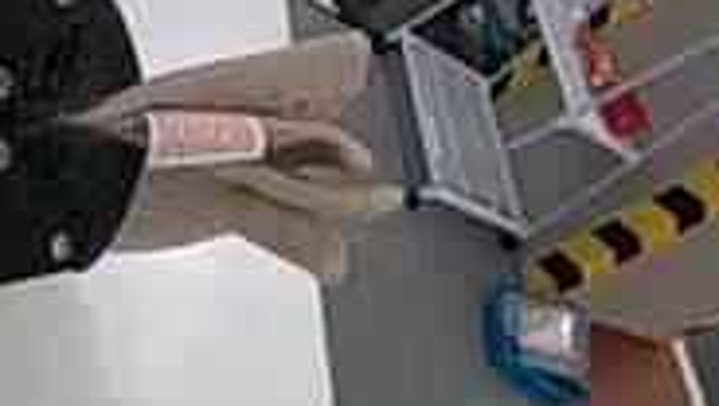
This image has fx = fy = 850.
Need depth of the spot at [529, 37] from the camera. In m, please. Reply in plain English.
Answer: The spot at [529, 37] sits about 2.61 meters away.
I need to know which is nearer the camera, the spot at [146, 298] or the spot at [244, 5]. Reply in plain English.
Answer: The spot at [146, 298] is in front.
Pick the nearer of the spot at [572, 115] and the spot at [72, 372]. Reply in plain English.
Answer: The spot at [72, 372], by the look of it.
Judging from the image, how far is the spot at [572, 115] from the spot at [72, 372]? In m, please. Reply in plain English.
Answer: Around 1.63 meters.
